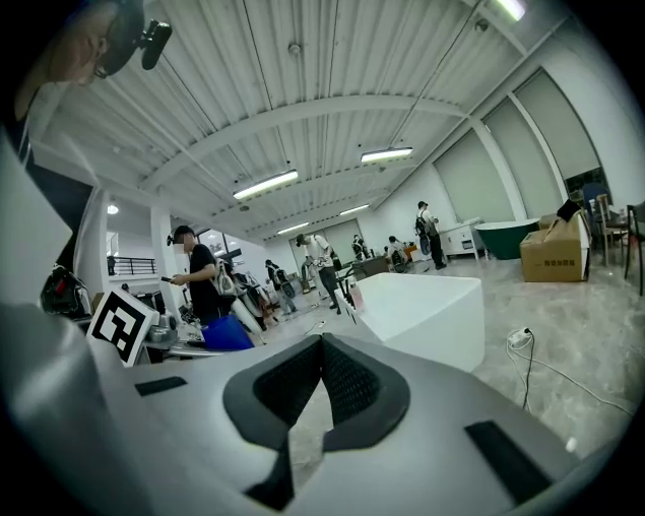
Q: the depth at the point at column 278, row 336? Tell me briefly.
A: I'd say 2.41 m.
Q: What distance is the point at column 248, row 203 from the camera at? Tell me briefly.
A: That's 3.24 m.
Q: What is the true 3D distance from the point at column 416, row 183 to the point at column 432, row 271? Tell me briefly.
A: Somewhere around 2.78 m.
